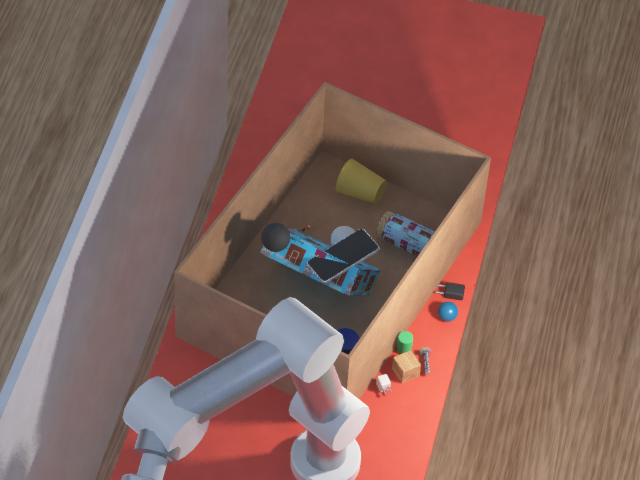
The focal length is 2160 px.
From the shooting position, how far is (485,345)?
208.15 inches

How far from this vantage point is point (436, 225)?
15.300 feet

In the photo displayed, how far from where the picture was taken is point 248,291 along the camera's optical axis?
453.3 centimetres

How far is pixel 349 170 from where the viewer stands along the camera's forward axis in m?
4.649

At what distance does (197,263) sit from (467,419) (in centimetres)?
105.7

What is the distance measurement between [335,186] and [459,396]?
745 millimetres

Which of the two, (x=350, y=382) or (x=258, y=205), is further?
(x=258, y=205)

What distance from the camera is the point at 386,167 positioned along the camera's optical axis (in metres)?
4.701

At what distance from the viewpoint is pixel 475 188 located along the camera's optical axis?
4.497 metres

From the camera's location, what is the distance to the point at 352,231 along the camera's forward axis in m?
4.512

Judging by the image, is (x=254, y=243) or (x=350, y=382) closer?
(x=350, y=382)

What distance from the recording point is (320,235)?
4634 mm

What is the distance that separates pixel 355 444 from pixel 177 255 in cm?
125.9

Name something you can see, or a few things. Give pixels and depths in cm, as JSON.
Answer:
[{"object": "block", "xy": [406, 366], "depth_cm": 438.4}, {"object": "cylinder", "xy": [404, 342], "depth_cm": 441.5}]

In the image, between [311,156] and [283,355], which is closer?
[283,355]

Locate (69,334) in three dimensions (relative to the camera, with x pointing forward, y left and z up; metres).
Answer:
(4.428, 0.513, -0.193)

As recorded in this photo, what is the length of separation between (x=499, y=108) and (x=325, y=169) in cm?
44.0

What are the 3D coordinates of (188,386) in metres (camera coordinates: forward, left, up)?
(3.836, 0.233, -0.260)
